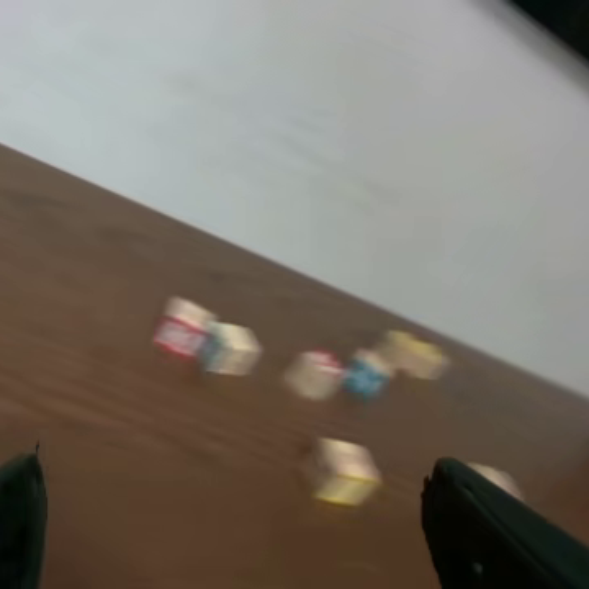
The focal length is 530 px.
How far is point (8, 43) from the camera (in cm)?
49.9
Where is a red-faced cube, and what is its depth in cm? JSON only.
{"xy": [187, 319], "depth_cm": 41.4}
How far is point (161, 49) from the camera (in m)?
0.52
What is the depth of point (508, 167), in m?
0.65
